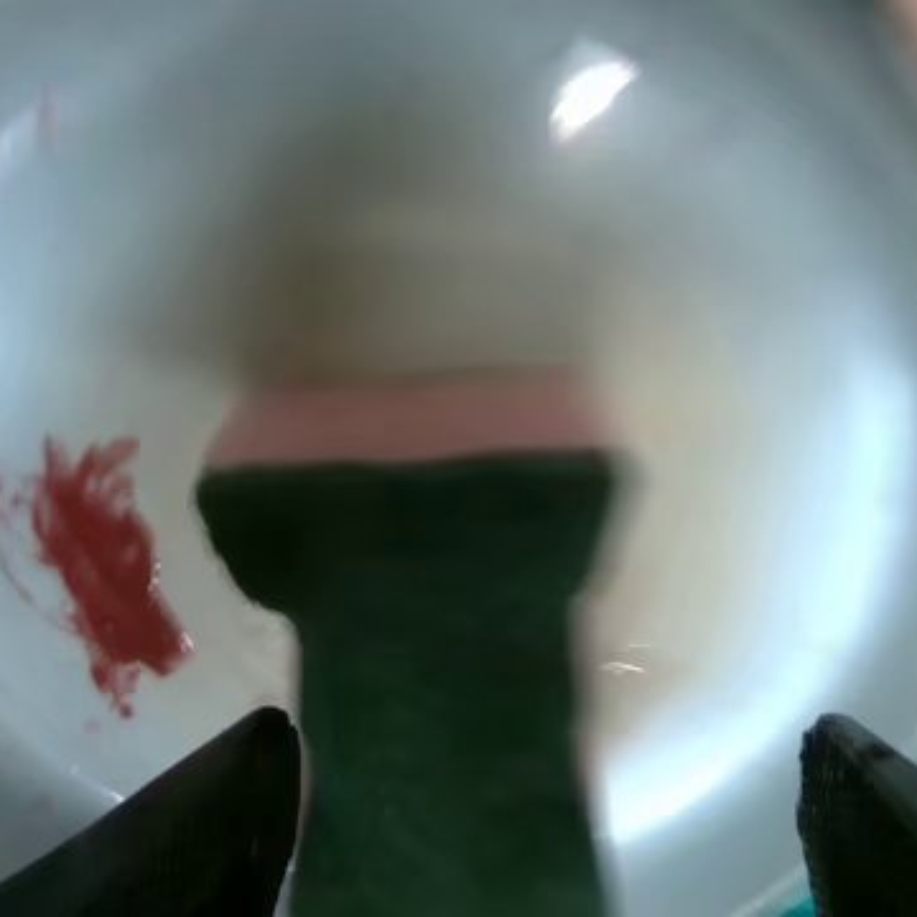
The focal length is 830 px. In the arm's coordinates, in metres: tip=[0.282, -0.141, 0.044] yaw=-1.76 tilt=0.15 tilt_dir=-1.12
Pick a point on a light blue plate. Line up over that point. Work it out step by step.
Light blue plate: at (803, 459)
Going straight down, the gripper lands at: (528, 672)
Error right in the picture ~ 0.050 m
Error up in the picture ~ 0.017 m
Picture right, in the arm's axes = (cos(yaw), sin(yaw)) = (cos(-1.76), sin(-1.76)) = (-0.188, -0.982)
Picture up, in the arm's axes = (-sin(yaw), cos(yaw)) = (0.982, -0.188)
Move = error right * picture right + error up * picture up = 0.050 * (-0.188, -0.982) + 0.017 * (0.982, -0.188) = (0.007, -0.052) m
New position = tip + move = (0.282, -0.141) + (0.007, -0.052) = (0.289, -0.193) m
Distance to move = sqrt(0.007**2 + (-0.052)**2) = 0.052 m
Already lined up (within 0.02 m)? 0.052 >= 0.02, so no
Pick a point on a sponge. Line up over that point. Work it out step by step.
Sponge: at (434, 666)
Going straight down, the gripper lands at: (528, 672)
Error right in the picture ~ -0.013 m
Error up in the picture ~ 0.003 m
Picture right, in the arm's axes = (cos(yaw), sin(yaw)) = (cos(-1.76), sin(-1.76)) = (-0.188, -0.982)
Picture up, in the arm's axes = (-sin(yaw), cos(yaw)) = (0.982, -0.188)
Move = error right * picture right + error up * picture up = -0.013 * (-0.188, -0.982) + 0.003 * (0.982, -0.188) = (0.005, 0.012) m
New position = tip + move = (0.282, -0.141) + (0.005, 0.012) = (0.287, -0.129) m
Distance to move = sqrt(0.005**2 + 0.012**2) = 0.013 m
Already lined up (within 0.02 m)? 0.013 < 0.02, so yes
